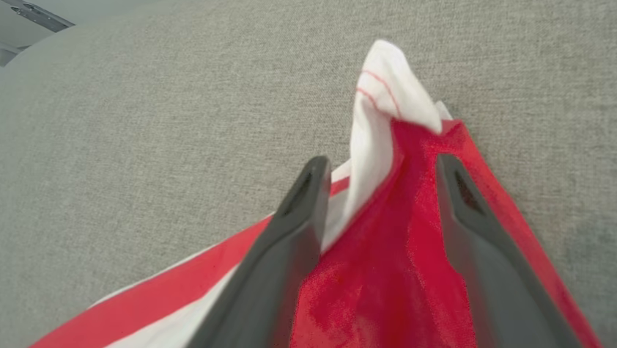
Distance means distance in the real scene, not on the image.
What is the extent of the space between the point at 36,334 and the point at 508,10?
0.309 m

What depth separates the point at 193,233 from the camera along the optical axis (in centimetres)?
19.2

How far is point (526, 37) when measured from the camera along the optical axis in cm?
13.7

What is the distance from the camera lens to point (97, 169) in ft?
0.831

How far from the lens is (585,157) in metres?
0.112

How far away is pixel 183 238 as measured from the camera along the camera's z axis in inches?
7.63

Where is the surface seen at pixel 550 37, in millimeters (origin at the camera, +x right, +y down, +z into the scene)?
(99, -56, 131)

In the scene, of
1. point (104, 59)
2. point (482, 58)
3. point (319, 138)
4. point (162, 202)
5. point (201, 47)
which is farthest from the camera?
point (104, 59)

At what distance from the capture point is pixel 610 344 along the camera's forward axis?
0.316 feet

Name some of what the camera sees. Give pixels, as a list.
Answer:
- garment (397, 285)

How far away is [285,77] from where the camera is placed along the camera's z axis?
0.645 feet

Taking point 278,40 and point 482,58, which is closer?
point 482,58

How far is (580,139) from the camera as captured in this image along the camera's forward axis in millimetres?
114

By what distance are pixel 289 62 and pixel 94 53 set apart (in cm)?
21.3

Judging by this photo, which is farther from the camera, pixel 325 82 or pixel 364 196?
pixel 325 82

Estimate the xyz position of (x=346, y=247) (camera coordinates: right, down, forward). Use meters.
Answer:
(0.014, 0.027, 0.136)

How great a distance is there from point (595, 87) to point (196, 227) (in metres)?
0.185

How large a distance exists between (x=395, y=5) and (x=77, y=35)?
323 mm
